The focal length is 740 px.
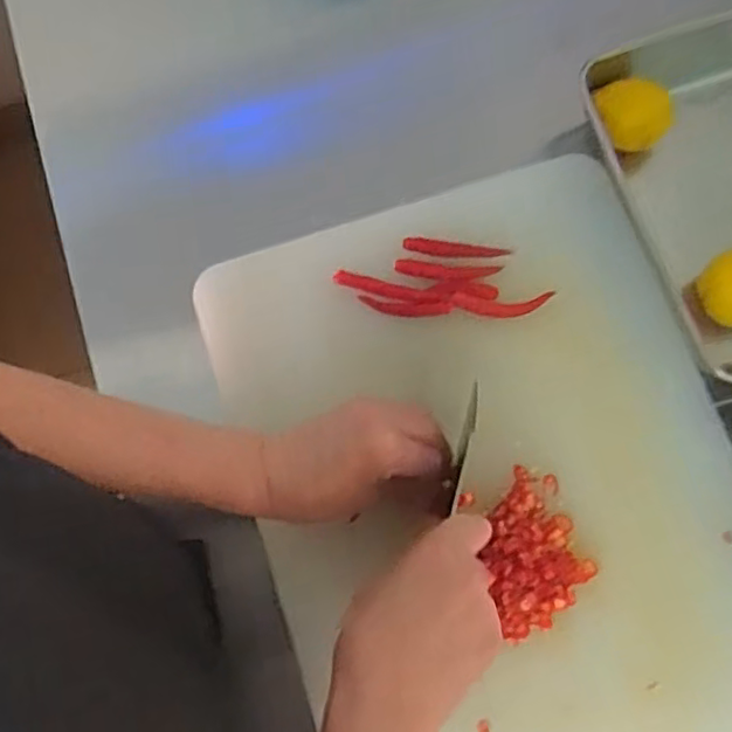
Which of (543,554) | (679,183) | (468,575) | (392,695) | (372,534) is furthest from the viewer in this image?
(679,183)

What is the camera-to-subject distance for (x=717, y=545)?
1.592ft

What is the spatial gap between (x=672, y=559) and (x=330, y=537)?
0.762 feet

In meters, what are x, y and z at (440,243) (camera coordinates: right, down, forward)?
(0.053, -0.087, 0.531)

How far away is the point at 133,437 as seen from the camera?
394mm

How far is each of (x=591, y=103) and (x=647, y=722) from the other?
0.423 meters

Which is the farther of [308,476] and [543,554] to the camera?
[543,554]

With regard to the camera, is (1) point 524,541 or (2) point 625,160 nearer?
(1) point 524,541

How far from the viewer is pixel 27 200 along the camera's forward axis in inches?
58.44

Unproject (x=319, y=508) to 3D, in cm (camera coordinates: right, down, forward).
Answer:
(-2.6, 8.1, 42.7)

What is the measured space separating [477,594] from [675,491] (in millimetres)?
195

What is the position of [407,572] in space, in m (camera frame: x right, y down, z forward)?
(0.021, 0.104, 0.373)

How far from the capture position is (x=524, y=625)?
46.3 centimetres

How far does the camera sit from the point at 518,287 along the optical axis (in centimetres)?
52.3

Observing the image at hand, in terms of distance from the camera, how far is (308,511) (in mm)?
427

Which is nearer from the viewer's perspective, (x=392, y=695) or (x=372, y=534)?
(x=392, y=695)

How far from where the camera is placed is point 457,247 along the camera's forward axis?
0.530 meters

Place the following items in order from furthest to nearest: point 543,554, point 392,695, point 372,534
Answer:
point 372,534, point 543,554, point 392,695

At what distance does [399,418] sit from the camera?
0.433m

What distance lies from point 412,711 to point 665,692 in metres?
0.211

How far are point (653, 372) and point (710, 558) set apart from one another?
126mm

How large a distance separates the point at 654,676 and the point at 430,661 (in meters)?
0.196

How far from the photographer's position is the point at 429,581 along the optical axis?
1.210 feet
